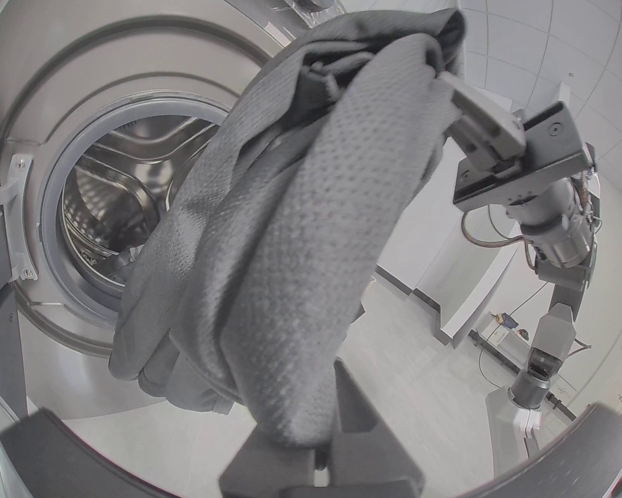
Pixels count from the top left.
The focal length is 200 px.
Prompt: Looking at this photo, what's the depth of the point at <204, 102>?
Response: 6.2 in

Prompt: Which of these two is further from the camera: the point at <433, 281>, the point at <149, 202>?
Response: the point at <433, 281>

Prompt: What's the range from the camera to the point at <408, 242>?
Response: 90.6 in

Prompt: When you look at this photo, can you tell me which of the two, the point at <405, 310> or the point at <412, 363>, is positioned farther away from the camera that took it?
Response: the point at <405, 310>

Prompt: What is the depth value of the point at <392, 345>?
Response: 44.5 in

